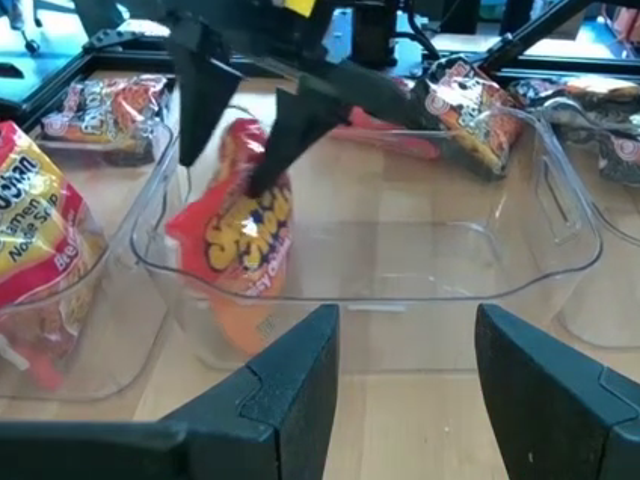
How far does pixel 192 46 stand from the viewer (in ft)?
0.985

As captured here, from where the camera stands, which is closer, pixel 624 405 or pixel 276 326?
pixel 624 405

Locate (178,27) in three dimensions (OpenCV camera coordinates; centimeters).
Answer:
(-8.4, -12.8, 30.0)

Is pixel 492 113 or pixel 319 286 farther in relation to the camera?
pixel 492 113

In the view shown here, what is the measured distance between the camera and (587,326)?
13.37 inches

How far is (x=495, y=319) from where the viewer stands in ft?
0.307

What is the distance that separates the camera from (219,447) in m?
0.042

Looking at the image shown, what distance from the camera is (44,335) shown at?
1.039ft

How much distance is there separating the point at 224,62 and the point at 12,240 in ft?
0.552

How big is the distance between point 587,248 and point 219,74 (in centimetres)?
25.8

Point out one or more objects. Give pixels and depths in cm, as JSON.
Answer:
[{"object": "orange-red noodle packet", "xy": [239, 233], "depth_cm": 30.2}]

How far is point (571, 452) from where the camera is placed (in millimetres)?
63

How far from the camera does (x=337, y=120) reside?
301 mm

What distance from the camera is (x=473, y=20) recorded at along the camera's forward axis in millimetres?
982

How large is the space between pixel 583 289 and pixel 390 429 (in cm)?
19.4

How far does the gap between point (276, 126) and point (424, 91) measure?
225mm

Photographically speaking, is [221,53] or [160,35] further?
[160,35]

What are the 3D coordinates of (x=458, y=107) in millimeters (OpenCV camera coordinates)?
(133, -127, 460)
